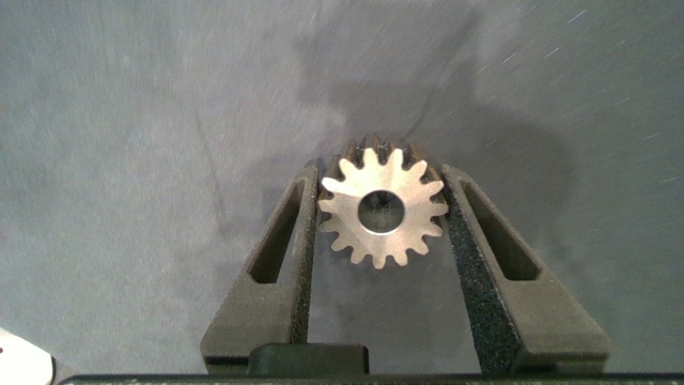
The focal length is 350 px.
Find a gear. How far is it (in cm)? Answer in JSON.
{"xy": [381, 208], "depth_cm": 12.0}
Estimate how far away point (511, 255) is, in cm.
8.6
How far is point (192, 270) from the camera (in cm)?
16.1
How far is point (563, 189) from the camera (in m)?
0.125
